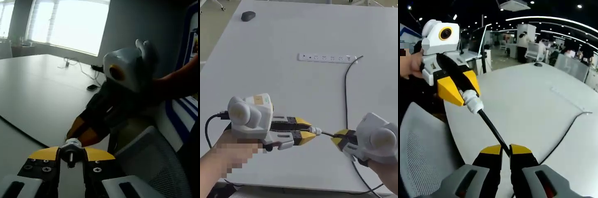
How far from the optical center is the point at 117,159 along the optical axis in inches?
14.25

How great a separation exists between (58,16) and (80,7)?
0.526m

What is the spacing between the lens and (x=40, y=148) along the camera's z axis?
1.045ft

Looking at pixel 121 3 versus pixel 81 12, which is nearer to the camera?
pixel 121 3

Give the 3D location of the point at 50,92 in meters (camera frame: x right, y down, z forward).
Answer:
(-0.272, -0.038, 0.671)

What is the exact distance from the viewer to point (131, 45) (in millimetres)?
2093

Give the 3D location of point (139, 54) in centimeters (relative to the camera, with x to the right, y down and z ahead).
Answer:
(6.2, -6.3, 16.9)

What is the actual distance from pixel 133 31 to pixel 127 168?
7.438 ft

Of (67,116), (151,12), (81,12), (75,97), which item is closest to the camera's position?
(67,116)

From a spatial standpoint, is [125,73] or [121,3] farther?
[121,3]

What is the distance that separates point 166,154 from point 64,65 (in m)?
1.440

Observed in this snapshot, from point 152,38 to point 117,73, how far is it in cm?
231.5

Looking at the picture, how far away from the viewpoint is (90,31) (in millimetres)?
2201

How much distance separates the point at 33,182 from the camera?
0.050m

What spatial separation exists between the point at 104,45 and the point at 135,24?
727mm

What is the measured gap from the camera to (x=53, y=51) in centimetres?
235.8

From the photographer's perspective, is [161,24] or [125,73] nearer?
[125,73]

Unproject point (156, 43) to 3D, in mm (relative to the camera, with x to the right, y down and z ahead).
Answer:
(1130, -981, 2004)

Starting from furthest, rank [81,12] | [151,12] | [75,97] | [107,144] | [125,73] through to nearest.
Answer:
1. [81,12]
2. [151,12]
3. [75,97]
4. [107,144]
5. [125,73]

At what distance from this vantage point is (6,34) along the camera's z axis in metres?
2.372

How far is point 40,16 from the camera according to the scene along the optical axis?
7.166ft

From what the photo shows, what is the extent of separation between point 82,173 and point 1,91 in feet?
1.808

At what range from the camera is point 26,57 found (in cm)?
134.1
